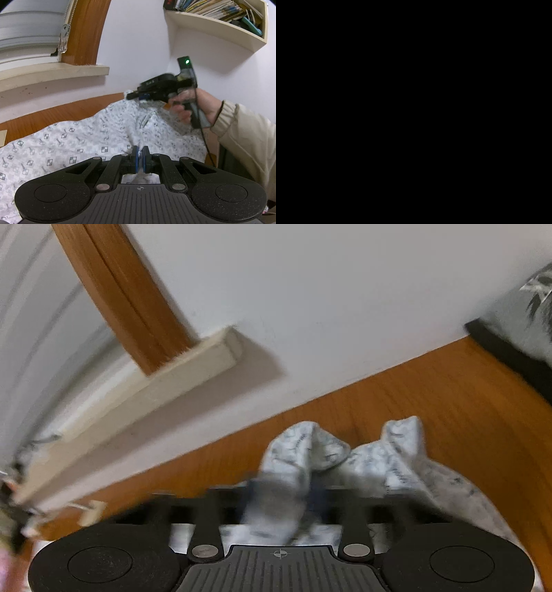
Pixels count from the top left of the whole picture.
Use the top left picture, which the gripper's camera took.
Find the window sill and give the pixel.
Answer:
[51, 72]

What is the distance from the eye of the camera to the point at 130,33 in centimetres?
42.8

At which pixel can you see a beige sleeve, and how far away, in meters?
(241, 129), 0.223 meters

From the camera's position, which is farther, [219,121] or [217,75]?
[217,75]

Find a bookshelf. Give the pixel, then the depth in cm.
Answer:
(215, 26), 45.4 cm

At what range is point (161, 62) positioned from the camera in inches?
29.20

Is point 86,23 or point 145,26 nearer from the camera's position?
point 86,23

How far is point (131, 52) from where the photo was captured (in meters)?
0.491

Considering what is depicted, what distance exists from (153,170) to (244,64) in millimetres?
863

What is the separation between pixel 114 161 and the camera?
3.46 inches

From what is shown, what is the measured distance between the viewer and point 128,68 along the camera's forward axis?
0.522 metres

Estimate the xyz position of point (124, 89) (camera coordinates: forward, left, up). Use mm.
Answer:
(562, 73, 125)

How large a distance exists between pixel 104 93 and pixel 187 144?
34.3 centimetres

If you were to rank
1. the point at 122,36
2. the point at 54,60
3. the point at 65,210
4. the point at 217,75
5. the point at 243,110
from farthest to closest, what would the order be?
the point at 217,75
the point at 122,36
the point at 54,60
the point at 243,110
the point at 65,210

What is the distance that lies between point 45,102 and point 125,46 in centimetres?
34.5

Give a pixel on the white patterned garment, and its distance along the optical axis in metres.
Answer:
[72,138], 0.210 metres

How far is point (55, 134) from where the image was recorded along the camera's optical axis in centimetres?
20.1

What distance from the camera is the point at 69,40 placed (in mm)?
279

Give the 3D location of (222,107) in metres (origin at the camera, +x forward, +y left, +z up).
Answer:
(0.262, -0.191, 0.023)

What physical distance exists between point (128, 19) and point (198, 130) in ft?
1.477

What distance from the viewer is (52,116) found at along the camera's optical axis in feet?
0.870
